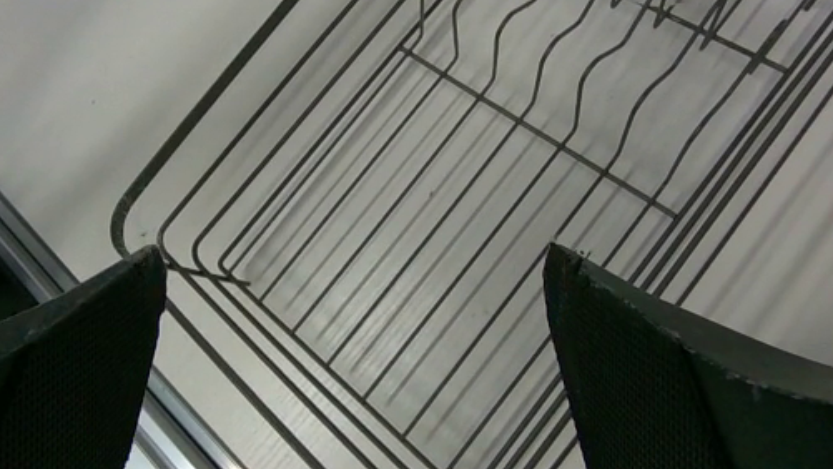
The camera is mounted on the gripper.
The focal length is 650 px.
Estimate how much forward motion is left before the fingertips draw even with the dish rack located at [474, 100].
A: 15.1 centimeters B: 23.6 centimeters C: 9.6 centimeters
Answer:
B
I need to line up with the dish rack located at [474, 100]. How far sideways?
A: left 8.0 centimeters B: right 8.0 centimeters
Answer:
B
